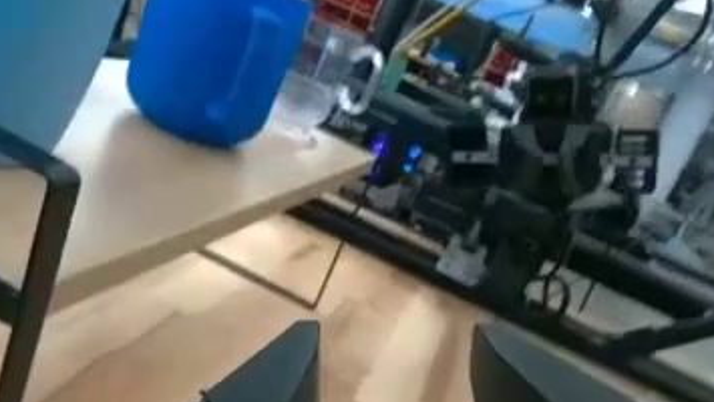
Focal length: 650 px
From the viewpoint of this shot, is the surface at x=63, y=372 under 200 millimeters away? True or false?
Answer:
False.
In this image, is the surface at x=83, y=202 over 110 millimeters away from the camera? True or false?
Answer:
True.
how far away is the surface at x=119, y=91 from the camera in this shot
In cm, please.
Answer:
41
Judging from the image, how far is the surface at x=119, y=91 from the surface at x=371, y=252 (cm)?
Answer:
42
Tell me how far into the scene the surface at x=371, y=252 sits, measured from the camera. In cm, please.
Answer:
77
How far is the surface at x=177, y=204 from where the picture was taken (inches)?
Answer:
11
